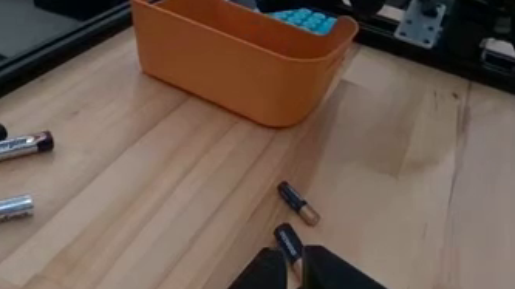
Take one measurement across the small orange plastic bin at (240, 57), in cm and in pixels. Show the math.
True span ≈ 19.5 cm
Edge pixels: (131, 9), (331, 79)
Apparent span = √((331 − 131)² + (79 − 9)²) = 212 px
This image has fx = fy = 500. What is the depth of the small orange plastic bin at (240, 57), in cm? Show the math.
Distance from the camera = focal length × true span / apparent span = 500 × 19.5 / 212 = 46.0 cm
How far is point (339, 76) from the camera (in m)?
0.571
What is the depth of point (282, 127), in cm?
46.6
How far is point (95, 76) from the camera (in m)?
0.489
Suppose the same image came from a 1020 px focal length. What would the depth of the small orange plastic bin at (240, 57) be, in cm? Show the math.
Distance from the camera = focal length × true span / apparent span = 1020 × 19.5 / 212 = 93.8 cm
